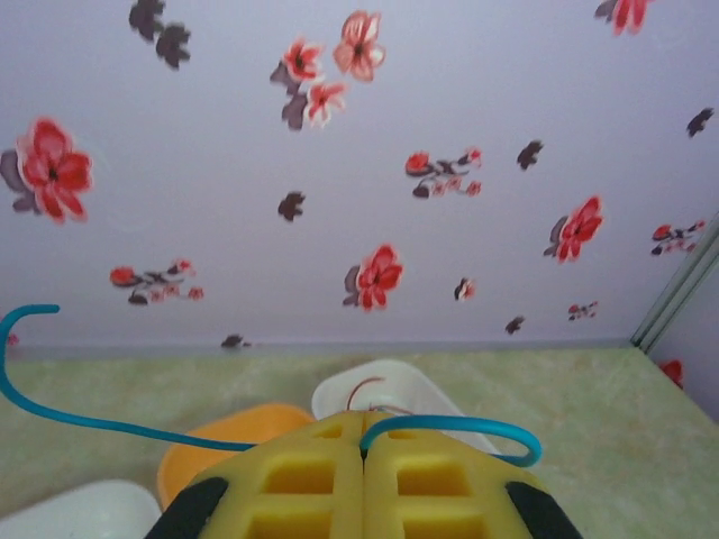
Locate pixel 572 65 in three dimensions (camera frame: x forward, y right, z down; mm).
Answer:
(550, 267, -256)

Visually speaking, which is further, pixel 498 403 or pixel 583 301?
pixel 583 301

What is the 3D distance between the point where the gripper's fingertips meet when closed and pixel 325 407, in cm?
46.2

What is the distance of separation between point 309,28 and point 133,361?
1.529 ft

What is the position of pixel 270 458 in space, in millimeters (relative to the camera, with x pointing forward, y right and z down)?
(70, -14, 30)

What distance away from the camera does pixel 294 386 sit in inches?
23.72

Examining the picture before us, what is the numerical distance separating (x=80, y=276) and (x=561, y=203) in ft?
2.215

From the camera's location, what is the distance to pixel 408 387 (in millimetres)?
590

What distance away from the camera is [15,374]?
1.737 feet

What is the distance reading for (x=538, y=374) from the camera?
28.49 inches

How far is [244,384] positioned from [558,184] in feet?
1.735

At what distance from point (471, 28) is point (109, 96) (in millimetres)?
399

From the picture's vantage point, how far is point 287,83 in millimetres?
486

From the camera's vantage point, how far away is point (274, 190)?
550 millimetres

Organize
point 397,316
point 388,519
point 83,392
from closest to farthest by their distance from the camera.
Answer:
point 388,519 → point 83,392 → point 397,316

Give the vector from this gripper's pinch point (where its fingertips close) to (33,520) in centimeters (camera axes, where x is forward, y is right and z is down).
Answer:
(26.3, -26.8, 17.6)

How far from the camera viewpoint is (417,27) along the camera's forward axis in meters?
0.485

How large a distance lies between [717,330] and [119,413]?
95.3cm

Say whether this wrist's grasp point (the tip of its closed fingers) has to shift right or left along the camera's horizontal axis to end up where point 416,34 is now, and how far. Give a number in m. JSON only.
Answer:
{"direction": "right", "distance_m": 0.062}

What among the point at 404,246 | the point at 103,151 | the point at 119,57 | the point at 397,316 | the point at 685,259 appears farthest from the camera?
the point at 685,259

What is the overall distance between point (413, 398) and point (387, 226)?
236 millimetres

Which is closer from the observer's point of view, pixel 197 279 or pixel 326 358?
pixel 197 279

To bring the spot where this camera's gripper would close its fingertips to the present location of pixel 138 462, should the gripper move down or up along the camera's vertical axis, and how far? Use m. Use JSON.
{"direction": "down", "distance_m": 0.178}

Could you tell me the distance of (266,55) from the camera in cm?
46.6

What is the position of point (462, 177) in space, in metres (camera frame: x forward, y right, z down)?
(0.602, 0.140, -0.124)

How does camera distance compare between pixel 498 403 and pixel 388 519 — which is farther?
pixel 498 403

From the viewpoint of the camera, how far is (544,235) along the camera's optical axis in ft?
2.268
